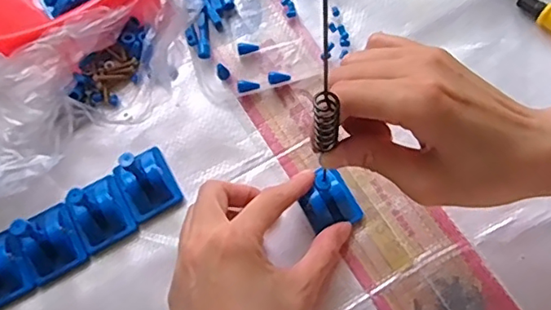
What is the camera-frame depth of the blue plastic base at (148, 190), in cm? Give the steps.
Opposite edges: (126, 153), (158, 216)
Real size across the view ≈ 4.6 cm
Size in pixels = √((158 - 126)² + (216 - 153)²) = 71 px
Focal length ≈ 570 px
Depth = focal length · real size / size in pixels = 570 · 4.6 / 71 = 36.9 cm
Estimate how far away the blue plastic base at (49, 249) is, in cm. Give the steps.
Opposite edges: (35, 215), (64, 275)
Real size across the view ≈ 4.1 cm
Size in pixels = √((64 - 35)² + (275 - 215)²) = 67 px
Depth = focal length · real size / size in pixels = 570 · 4.1 / 67 = 34.9 cm
